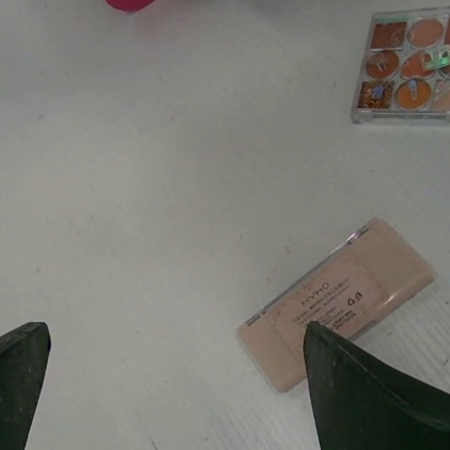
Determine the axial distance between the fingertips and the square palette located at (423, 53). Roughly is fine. 21 centimetres
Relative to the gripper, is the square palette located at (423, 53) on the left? No
